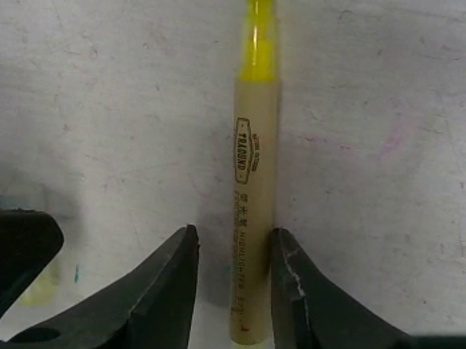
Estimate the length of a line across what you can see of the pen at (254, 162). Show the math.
Actual size ≈ 1.1 cm
Opposite edges: (234, 162), (274, 163)
Apparent size = sqrt((274 - 234)^2 + (163 - 162)^2) = 40 px
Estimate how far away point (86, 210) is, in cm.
16.7
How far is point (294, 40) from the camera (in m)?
0.133
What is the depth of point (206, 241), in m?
0.157
